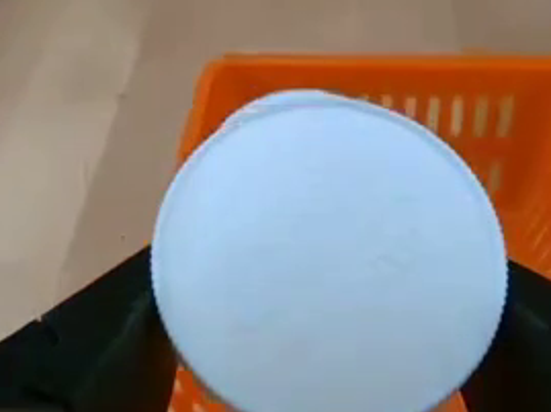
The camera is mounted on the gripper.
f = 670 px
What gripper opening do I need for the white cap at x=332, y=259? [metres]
0.048 m
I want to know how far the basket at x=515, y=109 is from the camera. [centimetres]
19.6 cm
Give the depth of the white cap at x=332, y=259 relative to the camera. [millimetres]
91 mm
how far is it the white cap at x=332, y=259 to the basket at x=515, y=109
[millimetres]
129 mm
